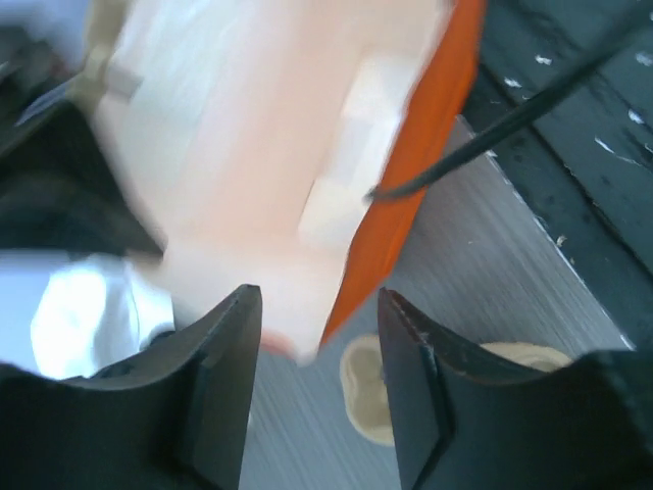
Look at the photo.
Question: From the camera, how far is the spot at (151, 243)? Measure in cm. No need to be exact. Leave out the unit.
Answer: 18

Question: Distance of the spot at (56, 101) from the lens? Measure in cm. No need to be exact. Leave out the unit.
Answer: 14

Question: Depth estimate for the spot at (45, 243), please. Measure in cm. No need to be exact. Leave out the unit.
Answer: 14

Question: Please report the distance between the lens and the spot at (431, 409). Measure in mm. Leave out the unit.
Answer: 78

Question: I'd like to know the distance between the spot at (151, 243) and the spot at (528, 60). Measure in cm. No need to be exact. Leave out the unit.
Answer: 34

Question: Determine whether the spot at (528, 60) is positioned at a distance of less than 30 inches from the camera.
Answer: Yes.

